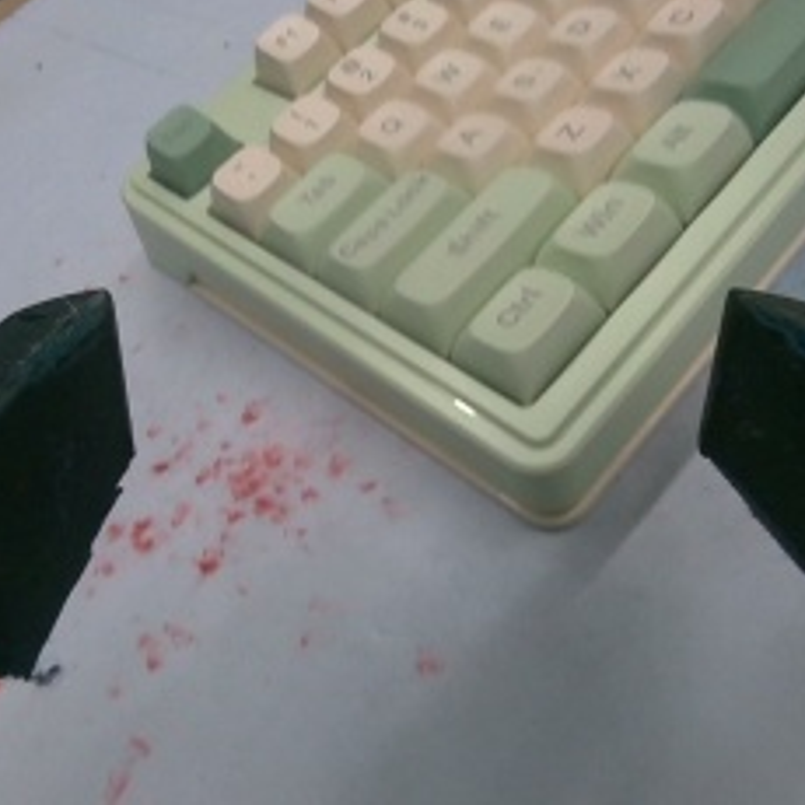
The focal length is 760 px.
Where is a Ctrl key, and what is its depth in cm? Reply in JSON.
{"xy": [540, 320], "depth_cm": 12.8}
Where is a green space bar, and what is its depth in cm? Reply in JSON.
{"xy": [768, 64], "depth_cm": 14.3}
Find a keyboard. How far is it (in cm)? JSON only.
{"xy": [516, 152], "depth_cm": 15.6}
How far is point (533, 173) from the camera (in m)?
0.146
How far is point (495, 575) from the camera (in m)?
0.136
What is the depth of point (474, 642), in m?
0.130
